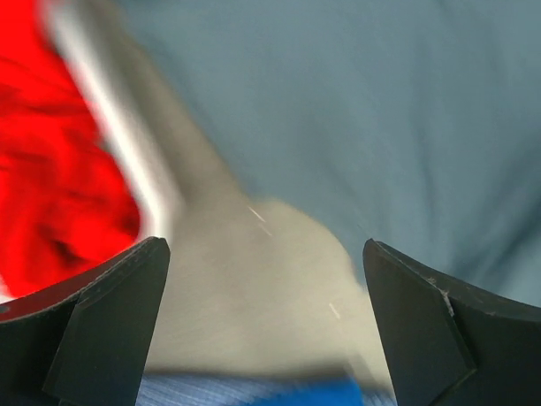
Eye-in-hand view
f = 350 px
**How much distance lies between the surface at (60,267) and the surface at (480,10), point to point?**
about 40.9 cm

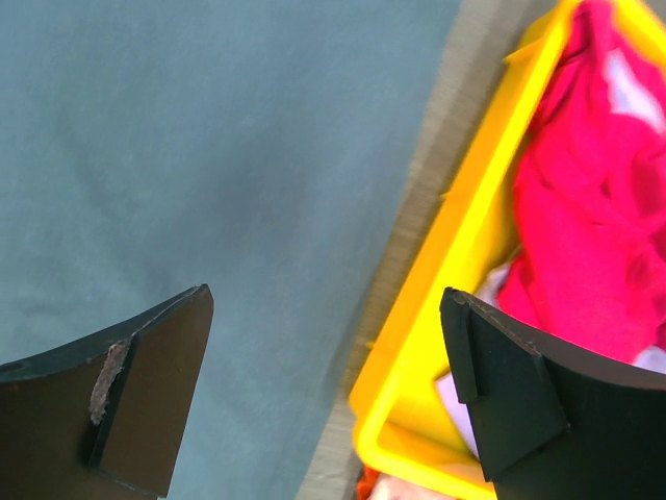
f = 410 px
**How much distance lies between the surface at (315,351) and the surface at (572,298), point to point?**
about 18.7 cm

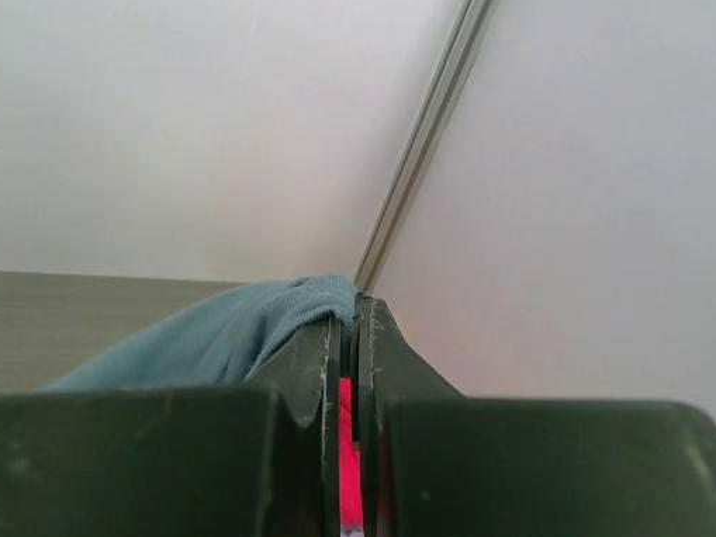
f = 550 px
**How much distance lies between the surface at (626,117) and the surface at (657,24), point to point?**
about 7.1 cm

